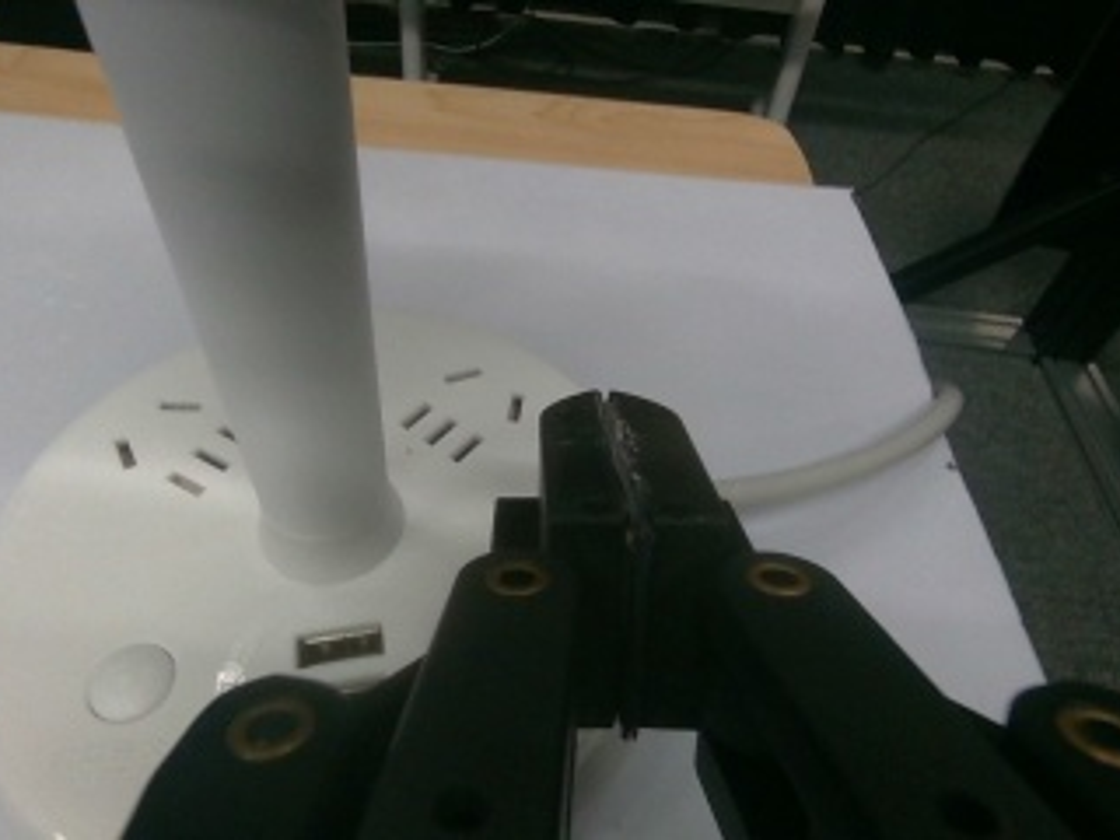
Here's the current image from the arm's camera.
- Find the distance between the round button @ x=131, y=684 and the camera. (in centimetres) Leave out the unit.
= 11.3
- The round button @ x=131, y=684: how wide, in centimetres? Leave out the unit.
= 1.2
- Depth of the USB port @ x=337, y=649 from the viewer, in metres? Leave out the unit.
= 0.119
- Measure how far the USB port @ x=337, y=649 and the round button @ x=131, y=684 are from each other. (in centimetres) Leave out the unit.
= 3.0
